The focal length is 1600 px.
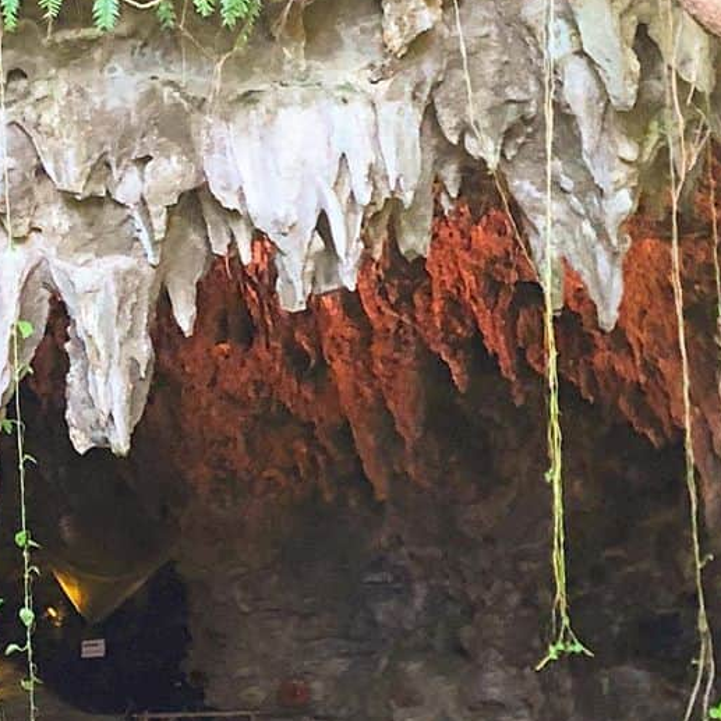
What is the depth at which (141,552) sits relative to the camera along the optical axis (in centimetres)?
1836

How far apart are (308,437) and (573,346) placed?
357cm

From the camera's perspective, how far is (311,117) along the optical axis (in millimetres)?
8278

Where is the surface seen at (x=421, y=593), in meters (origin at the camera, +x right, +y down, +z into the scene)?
(0.64, 2.44, 16.66)

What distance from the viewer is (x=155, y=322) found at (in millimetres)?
16098

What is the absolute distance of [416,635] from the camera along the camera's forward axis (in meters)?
16.6

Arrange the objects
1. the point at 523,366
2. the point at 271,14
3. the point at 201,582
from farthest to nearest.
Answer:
the point at 201,582 → the point at 523,366 → the point at 271,14

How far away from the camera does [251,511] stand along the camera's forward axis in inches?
685

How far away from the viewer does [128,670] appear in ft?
59.9

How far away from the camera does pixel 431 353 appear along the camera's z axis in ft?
51.0

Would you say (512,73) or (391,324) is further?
(391,324)

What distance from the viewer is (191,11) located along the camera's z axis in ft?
26.9

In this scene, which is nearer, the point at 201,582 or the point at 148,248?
the point at 148,248

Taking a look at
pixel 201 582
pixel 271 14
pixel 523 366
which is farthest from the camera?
pixel 201 582

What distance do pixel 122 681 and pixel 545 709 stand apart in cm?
531

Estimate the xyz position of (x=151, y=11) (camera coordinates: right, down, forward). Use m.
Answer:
(-1.04, -1.72, 8.07)

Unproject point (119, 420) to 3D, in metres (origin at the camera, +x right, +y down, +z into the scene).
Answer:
(-1.28, 0.32, 8.45)

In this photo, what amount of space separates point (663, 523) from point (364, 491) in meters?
3.44

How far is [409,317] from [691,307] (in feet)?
9.71

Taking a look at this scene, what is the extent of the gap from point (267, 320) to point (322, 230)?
715cm

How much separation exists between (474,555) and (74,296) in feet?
28.2

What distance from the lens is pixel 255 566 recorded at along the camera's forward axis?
1748 cm

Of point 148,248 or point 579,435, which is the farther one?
point 579,435
